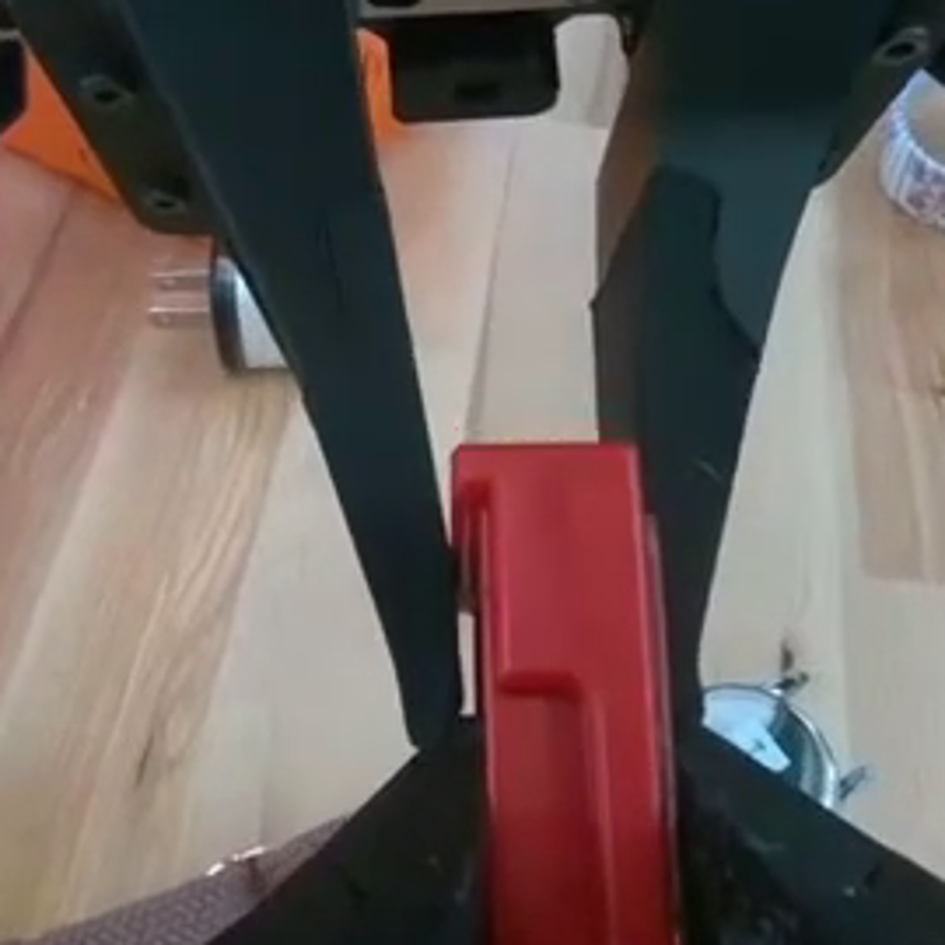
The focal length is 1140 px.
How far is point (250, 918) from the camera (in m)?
0.067
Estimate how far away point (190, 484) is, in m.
0.268
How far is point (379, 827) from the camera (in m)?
0.079
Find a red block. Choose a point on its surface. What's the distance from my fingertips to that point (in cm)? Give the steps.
Where the fingertips would meet: pixel (571, 767), depth ≈ 11.0 cm
Red block: pixel (558, 733), depth ≈ 8.5 cm
Forward = object depth − fingertip depth = 8.5 − 11.0 = -2.5 cm
Right of the fingertips ≈ -0.3 cm
Down from the fingertips ≈ -0.7 cm
Total distance = √(forward² + right² + down²) = √((-2.5)² + (-0.3)² + (-0.7)²) = 2.6 cm
